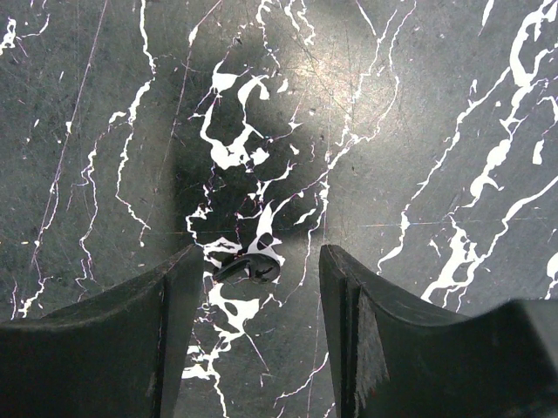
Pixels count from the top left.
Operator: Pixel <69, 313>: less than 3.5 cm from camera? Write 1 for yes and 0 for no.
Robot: 0
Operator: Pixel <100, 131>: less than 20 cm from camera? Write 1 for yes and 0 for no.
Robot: 1
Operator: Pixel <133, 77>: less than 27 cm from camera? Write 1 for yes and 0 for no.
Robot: 1
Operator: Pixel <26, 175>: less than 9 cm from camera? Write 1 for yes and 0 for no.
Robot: 0
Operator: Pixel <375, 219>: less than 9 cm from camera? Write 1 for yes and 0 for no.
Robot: 0
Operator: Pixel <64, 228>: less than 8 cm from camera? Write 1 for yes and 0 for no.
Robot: 0
